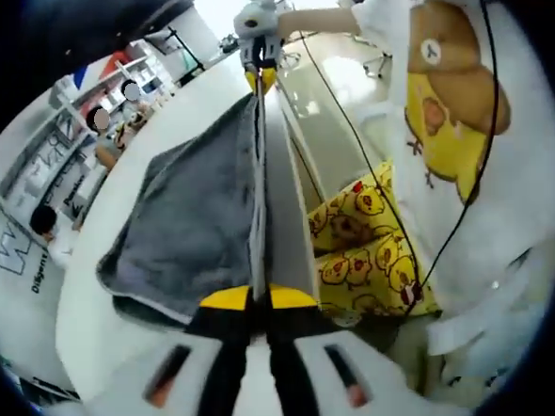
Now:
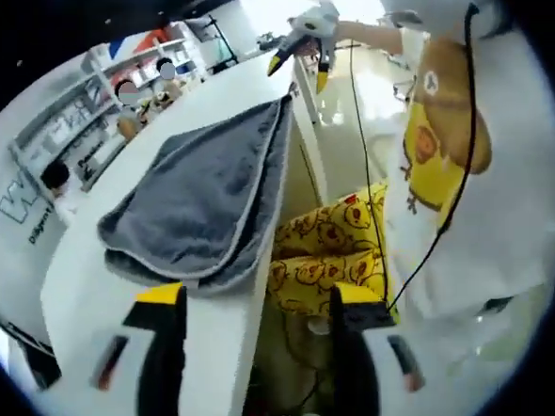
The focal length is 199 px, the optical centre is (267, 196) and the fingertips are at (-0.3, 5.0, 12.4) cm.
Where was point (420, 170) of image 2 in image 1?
[431, 143]
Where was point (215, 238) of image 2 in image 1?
[235, 265]
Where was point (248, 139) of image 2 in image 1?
[236, 143]
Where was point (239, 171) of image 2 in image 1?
[237, 180]
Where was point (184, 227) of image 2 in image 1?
[194, 256]
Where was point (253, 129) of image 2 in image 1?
[239, 131]
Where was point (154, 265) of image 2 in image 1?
[172, 310]
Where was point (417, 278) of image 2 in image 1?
[447, 251]
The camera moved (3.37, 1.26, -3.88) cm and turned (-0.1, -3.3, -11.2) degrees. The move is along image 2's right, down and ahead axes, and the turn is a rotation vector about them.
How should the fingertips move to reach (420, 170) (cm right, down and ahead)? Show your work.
Same point in image 1: (431, 143)
Lens distortion: too large to triangulate
Depth: about 22.9 cm
Right of the camera: about 22.7 cm
Down from the camera: about -3.9 cm
Offset = (right, down, depth) - fingertips = (22.7, -3.9, 22.9) - (-0.3, 5.0, 12.4) = (23.0, -8.9, 10.5) cm
Between the fingers? no
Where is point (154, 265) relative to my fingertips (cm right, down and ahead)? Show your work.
Same point in image 1: (172, 310)
Lens distortion: too large to triangulate
Depth: about 18.4 cm
Right of the camera: about -12.5 cm
Down from the camera: about 7.6 cm
Offset = (right, down, depth) - fingertips = (-12.5, 7.6, 18.4) - (-0.3, 5.0, 12.4) = (-12.2, 2.6, 6.0) cm
Between the fingers? no
